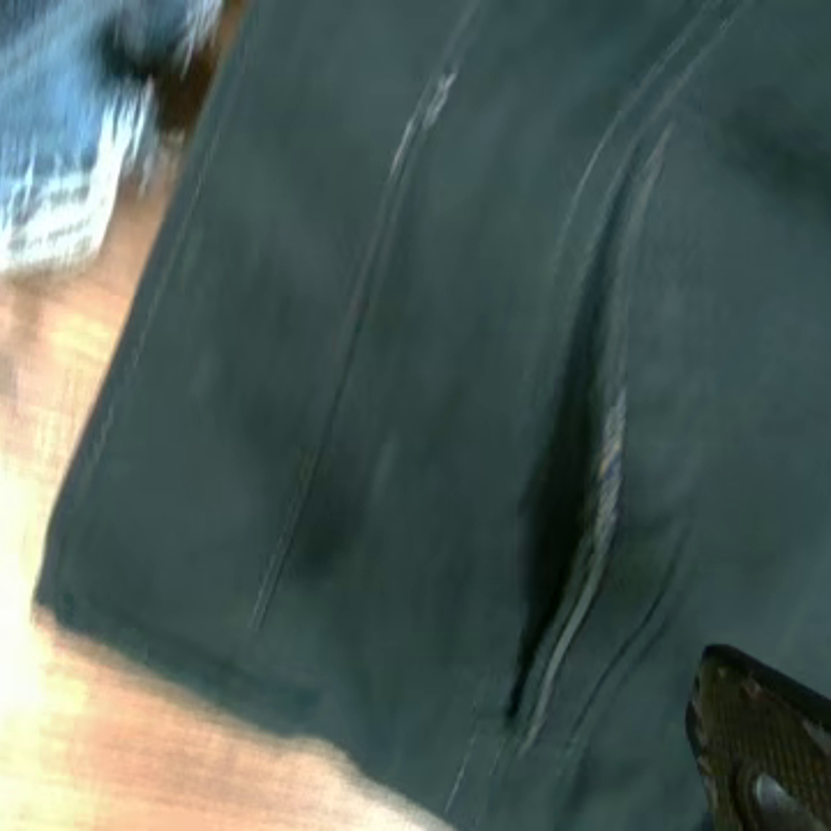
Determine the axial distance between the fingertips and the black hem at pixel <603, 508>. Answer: Estimated 3.6in.
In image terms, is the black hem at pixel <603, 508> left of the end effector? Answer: no
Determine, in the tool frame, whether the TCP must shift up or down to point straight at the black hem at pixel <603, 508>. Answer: You'd move down.
